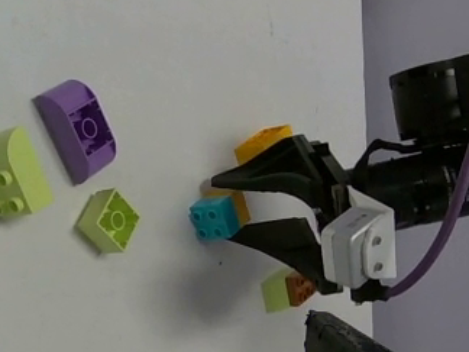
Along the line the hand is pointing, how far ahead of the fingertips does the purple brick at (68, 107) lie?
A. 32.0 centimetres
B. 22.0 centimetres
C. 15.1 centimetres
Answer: B
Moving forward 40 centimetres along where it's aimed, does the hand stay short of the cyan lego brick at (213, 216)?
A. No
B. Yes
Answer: A
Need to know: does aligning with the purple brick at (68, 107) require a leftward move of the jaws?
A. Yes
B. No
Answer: A
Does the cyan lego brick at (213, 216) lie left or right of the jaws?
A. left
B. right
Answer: B
